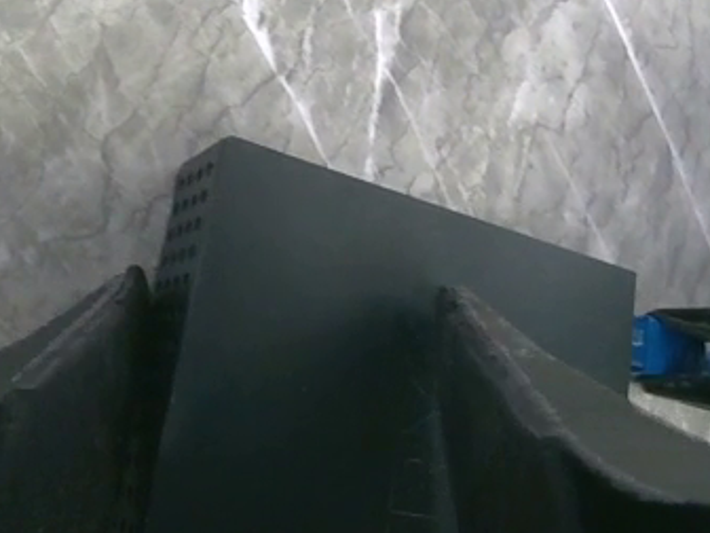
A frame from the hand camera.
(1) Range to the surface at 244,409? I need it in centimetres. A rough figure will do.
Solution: 13 centimetres
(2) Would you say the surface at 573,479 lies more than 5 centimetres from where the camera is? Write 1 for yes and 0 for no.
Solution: 1
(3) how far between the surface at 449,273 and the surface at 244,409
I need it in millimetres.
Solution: 48 millimetres
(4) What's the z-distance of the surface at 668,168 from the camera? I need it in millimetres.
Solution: 232 millimetres
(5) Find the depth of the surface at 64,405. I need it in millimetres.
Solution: 98 millimetres
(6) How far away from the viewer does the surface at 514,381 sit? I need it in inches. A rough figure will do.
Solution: 4 inches
